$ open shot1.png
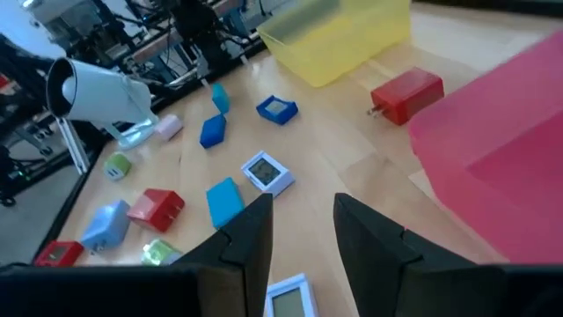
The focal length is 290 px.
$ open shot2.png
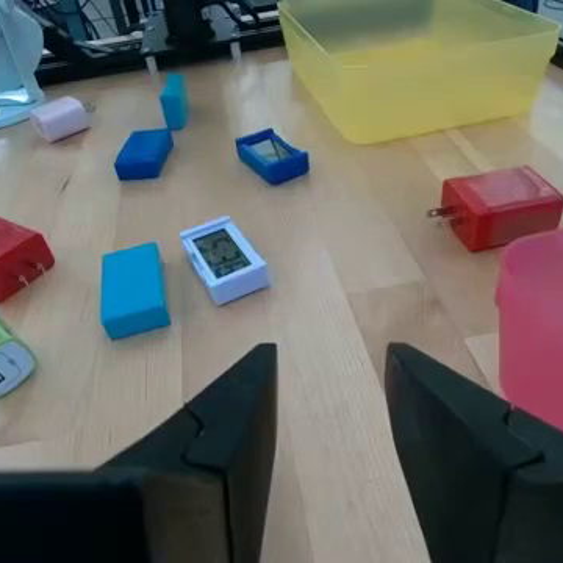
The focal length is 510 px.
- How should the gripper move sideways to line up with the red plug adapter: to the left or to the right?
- Right.
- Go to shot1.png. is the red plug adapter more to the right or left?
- Right.
